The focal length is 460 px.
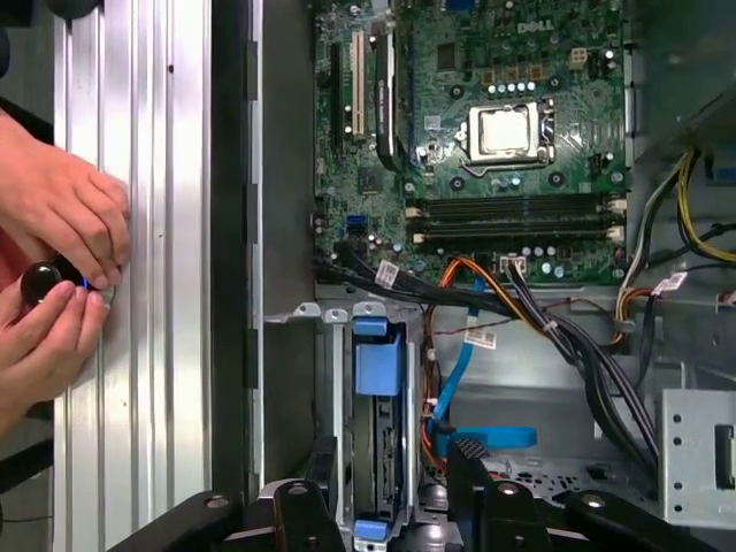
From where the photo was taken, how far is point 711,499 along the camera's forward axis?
0.200 meters

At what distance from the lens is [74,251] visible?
0.410 meters

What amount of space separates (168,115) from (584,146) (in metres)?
0.384

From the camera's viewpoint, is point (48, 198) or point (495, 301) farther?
point (48, 198)

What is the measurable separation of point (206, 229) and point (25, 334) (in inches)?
7.00

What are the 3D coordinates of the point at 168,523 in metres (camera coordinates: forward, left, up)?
(0.097, 0.043, -0.052)

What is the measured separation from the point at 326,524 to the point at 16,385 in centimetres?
44.0

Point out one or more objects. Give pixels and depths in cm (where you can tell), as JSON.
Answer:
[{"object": "disk", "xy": [377, 367], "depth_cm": 23.8}, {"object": "ribbed aluminium table", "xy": [151, 229], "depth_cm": 45.3}, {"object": "metal drive cage", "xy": [335, 403], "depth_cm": 24.5}, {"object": "green motherboard", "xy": [484, 139], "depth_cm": 36.0}, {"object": "blue ribbon cable", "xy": [450, 384]}]

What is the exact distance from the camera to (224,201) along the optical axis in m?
0.238

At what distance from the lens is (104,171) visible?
1.523 feet

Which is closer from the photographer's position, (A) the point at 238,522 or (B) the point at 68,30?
(A) the point at 238,522

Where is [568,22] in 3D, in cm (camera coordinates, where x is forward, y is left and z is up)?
(35.0, -15.7, 20.2)

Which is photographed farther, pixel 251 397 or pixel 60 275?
pixel 60 275

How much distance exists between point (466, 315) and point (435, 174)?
122 mm

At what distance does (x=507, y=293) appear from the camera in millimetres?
308

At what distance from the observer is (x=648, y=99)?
0.324 metres

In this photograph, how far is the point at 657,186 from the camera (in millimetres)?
343

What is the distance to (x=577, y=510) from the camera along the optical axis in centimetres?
10.6
